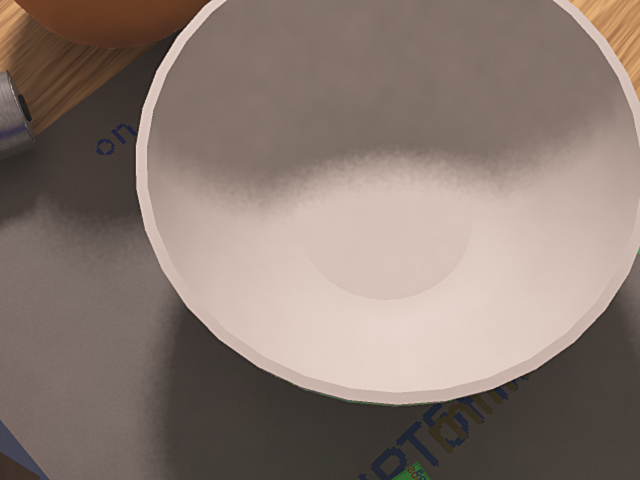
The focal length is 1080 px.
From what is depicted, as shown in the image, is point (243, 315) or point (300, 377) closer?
point (300, 377)

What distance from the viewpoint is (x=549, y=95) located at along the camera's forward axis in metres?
0.33

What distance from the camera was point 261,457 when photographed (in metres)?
0.31

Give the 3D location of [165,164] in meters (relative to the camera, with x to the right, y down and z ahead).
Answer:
(-0.044, -0.021, 0.306)

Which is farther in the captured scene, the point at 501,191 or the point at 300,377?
the point at 501,191

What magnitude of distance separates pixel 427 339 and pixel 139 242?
0.10m

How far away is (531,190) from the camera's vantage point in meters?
0.33

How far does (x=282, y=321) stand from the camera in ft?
1.03

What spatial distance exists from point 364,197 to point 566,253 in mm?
66

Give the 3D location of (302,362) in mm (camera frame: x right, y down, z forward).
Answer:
(-5, 34, 297)

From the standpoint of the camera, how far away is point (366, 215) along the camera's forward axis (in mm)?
337

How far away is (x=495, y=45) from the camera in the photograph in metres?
0.33

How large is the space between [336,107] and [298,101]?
1.3cm

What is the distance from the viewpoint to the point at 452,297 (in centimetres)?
32.6

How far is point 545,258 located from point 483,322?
0.088ft

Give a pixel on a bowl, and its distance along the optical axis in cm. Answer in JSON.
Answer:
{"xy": [392, 188], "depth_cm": 34.0}

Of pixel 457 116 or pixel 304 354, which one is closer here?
pixel 304 354

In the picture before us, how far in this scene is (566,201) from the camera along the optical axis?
12.66 inches
